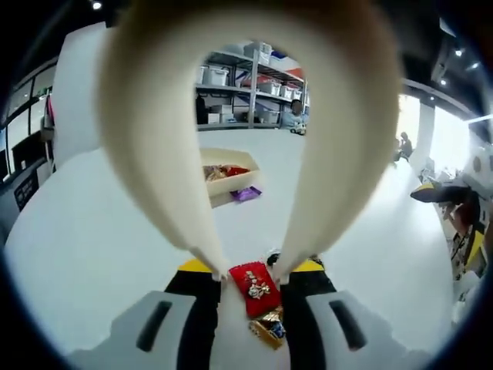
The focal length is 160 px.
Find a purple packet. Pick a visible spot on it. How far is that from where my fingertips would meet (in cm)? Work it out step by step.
Where the fingertips would meet: pixel (247, 248), depth ≈ 12.4 cm
Purple packet: pixel (246, 193), depth ≈ 23.5 cm
Forward = object depth − fingertip depth = 23.5 − 12.4 = 11.1 cm
Right of the fingertips ≈ -0.2 cm
Down from the fingertips ≈ -3.8 cm
Distance = √(forward² + right² + down²) = √(11.1² + (-0.2)² + (-3.8)²) = 11.7 cm
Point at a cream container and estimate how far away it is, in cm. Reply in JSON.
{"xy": [231, 180], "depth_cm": 23.0}
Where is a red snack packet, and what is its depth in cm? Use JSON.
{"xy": [255, 287], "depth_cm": 10.1}
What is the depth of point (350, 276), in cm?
11.5
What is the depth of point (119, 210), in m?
0.177
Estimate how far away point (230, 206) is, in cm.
21.6
